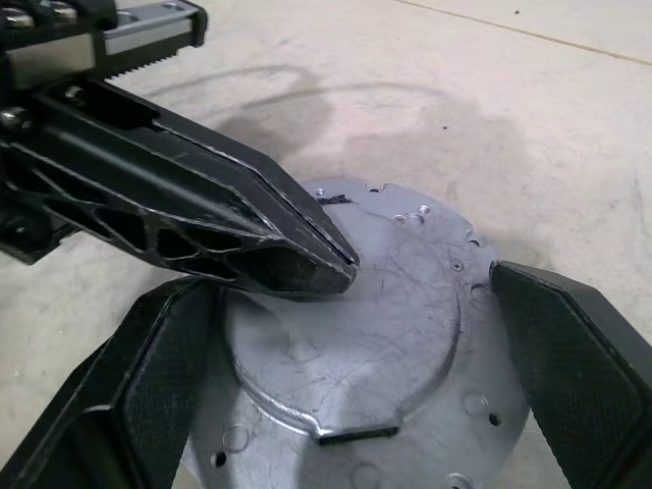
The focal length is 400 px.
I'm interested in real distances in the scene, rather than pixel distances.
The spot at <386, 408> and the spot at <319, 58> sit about nineteen centimetres from each other.
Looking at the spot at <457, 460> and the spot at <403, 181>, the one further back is the spot at <403, 181>.
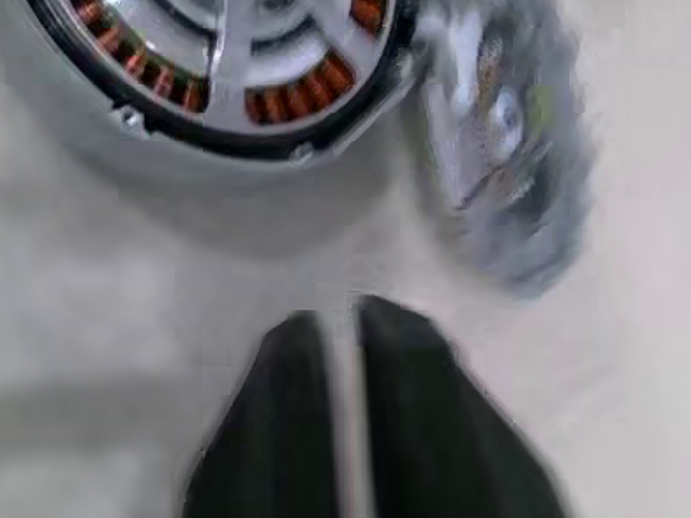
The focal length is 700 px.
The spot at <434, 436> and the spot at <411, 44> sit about nine centimetres from each other.
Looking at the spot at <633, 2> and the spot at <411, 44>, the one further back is the spot at <633, 2>.
